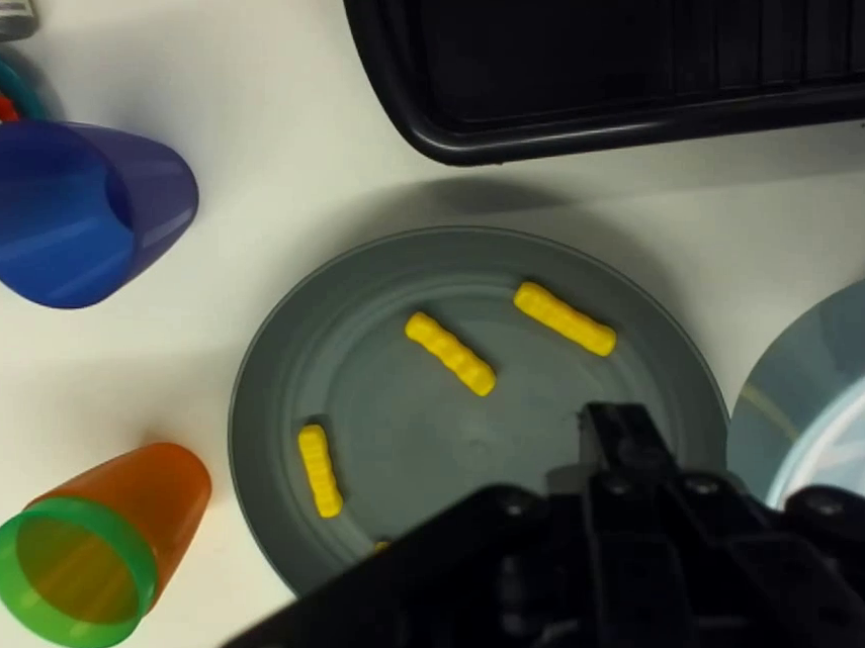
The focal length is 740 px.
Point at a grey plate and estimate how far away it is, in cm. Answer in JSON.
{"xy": [429, 440], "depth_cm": 39.8}
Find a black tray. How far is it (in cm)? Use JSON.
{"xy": [515, 74], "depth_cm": 33.2}
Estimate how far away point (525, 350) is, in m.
0.371
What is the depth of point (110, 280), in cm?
32.0
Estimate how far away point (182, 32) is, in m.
0.350
